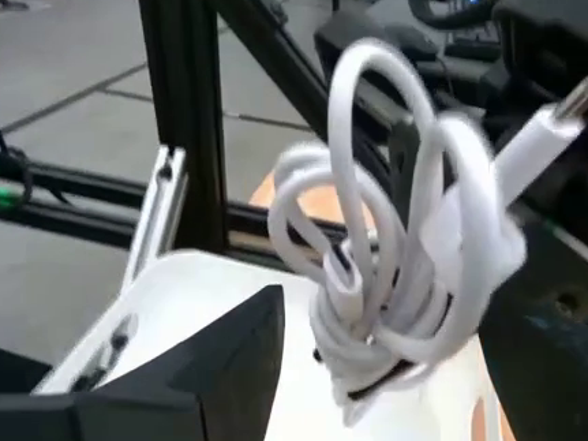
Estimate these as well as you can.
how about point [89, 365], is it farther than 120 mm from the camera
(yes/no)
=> yes
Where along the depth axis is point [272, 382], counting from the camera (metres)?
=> 0.089 m
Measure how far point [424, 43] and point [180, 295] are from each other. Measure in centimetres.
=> 57.6 cm
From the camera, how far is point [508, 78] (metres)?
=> 0.132 m
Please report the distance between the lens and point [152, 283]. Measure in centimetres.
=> 25.3 cm
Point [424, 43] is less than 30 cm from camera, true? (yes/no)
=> no
